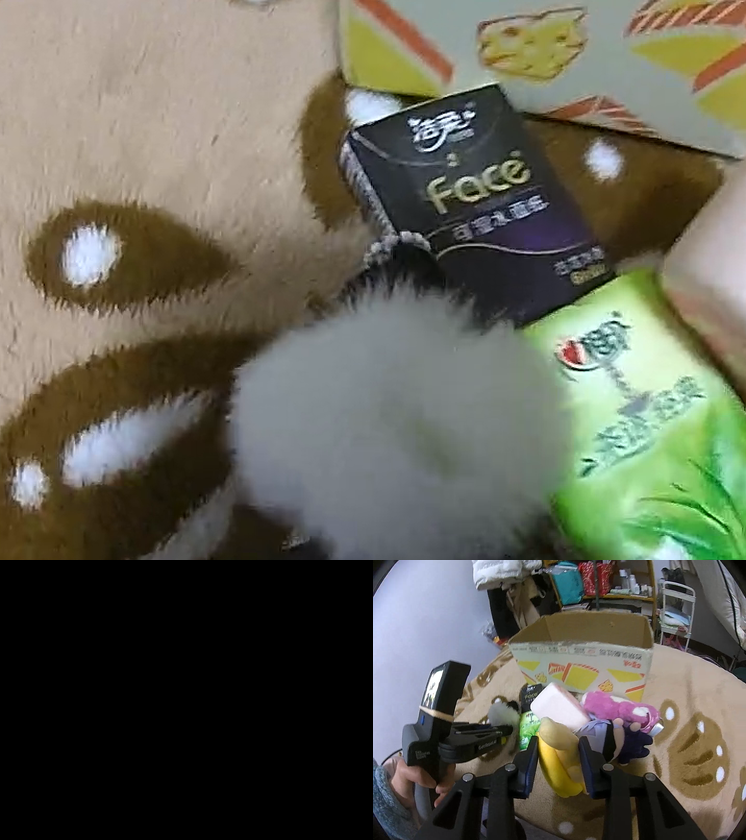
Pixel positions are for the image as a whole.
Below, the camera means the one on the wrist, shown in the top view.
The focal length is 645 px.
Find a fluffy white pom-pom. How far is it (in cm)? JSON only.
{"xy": [398, 435], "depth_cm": 9.2}
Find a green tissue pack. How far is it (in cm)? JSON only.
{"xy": [669, 455], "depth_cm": 12.5}
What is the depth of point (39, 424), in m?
0.147
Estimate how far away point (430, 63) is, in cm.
16.5
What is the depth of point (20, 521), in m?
0.139
